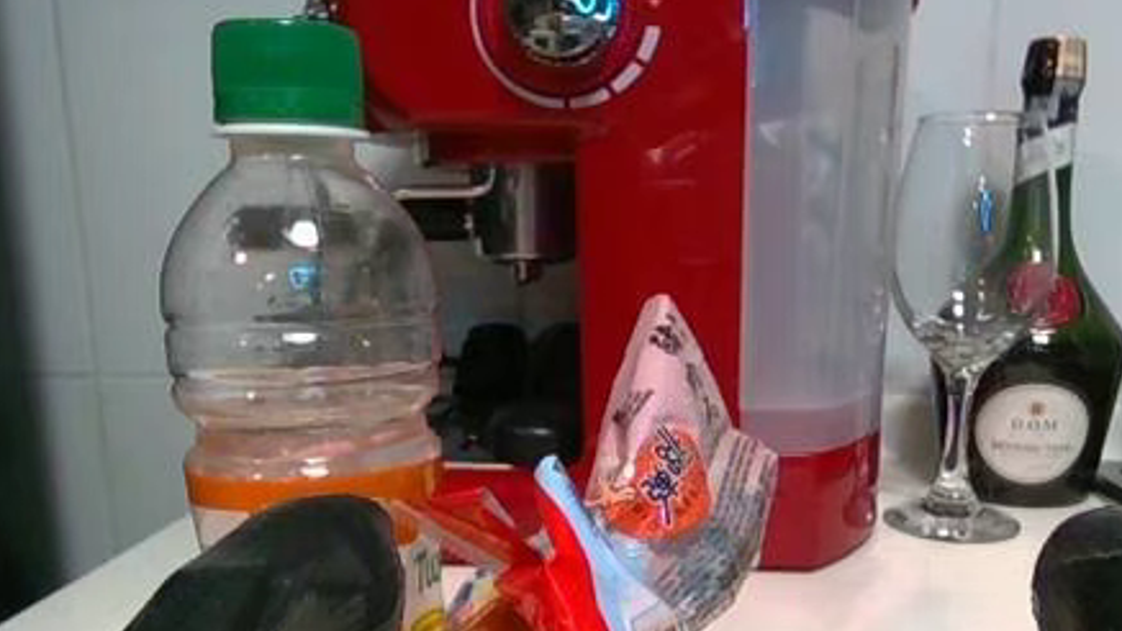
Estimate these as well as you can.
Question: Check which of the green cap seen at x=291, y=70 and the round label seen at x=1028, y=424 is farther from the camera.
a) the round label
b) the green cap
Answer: a) the round label

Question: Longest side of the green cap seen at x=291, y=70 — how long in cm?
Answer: 2.8 centimeters

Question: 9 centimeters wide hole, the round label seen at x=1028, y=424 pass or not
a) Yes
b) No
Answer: a) Yes

